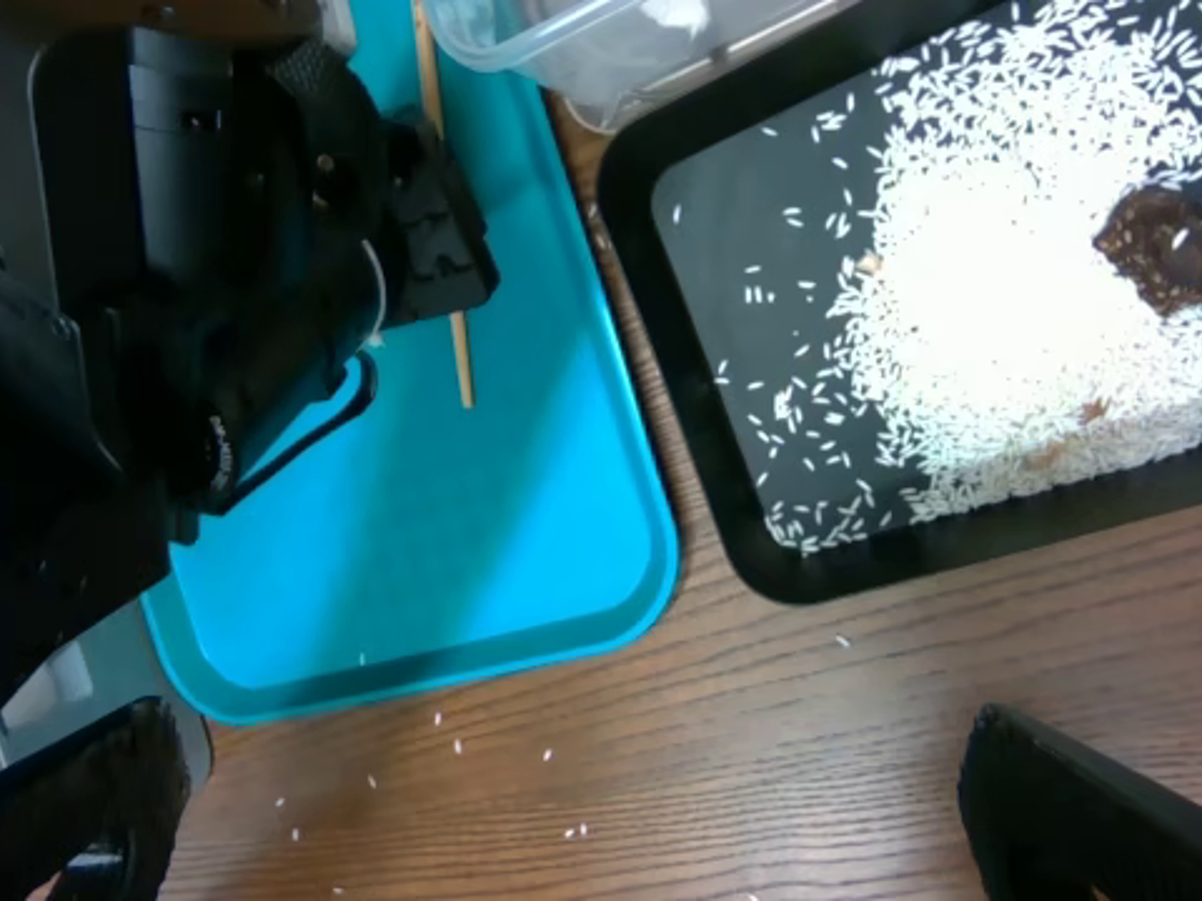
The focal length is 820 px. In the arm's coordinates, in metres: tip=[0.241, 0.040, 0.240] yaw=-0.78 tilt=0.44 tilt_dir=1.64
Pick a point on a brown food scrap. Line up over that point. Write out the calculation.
Brown food scrap: pixel (1168, 241)
Spot straight below the gripper: (778, 454)
Error right in the picture ≈ 0.121 m
Error up in the picture ≈ 0.079 m
Picture right, in the arm's axes = (cos(yaw), sin(yaw)) = (cos(-0.78), sin(-0.78)) = (0.711, -0.703)
Picture up, in the arm's axes = (-sin(yaw), cos(yaw)) = (0.703, 0.711)
Move = error right · picture right + error up · picture up = 0.121 · (0.711, -0.703) + 0.079 · (0.703, 0.711) = (0.142, -0.029) m
New position = tip + move = (0.241, 0.040) + (0.142, -0.029) = (0.383, 0.011) m
Length of the move = √(0.142² + (-0.029)²) = 0.145 m
Lined up before the move (within 0.02 m)? 0.145 ≥ 0.02, so no
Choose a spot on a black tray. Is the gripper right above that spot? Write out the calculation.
Black tray: pixel (694, 158)
Spot straight below the gripper: (778, 454)
Error right in the picture ≈ -0.037 m
Error up in the picture ≈ 0.117 m
Picture right, in the arm's axes = (cos(yaw), sin(yaw)) = (cos(-0.78), sin(-0.78)) = (0.711, -0.703)
Picture up, in the arm's axes = (-sin(yaw), cos(yaw)) = (0.703, 0.711)
Move = error right · picture right + error up · picture up = -0.037 · (0.711, -0.703) + 0.117 · (0.703, 0.711) = (0.056, 0.109) m
New position = tip + move = (0.241, 0.040) + (0.056, 0.109) = (0.297, 0.149) m
Length of the move = √(0.056² + 0.109²) = 0.123 m
Lined up (within 0.02 m)? 0.123 ≥ 0.02, so no
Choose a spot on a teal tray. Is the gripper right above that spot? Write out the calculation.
Teal tray: pixel (452, 554)
Spot straight below the gripper: (778, 454)
Error right in the picture ≈ -0.149 m
Error up in the picture ≈ -0.057 m
Picture right, in the arm's axes = (cos(yaw), sin(yaw)) = (cos(-0.78), sin(-0.78)) = (0.711, -0.703)
Picture up, in the arm's axes = (-sin(yaw), cos(yaw)) = (0.703, 0.711)
Move = error right · picture right + error up · picture up = -0.149 · (0.711, -0.703) + (-0.057) · (0.703, 0.711) = (-0.146, 0.064) m
New position = tip + move = (0.241, 0.040) + (-0.146, 0.064) = (0.095, 0.104) m
Length of the move = √((-0.146)² + 0.064²) = 0.159 m
Lined up (within 0.02 m)? 0.159 ≥ 0.02, so no
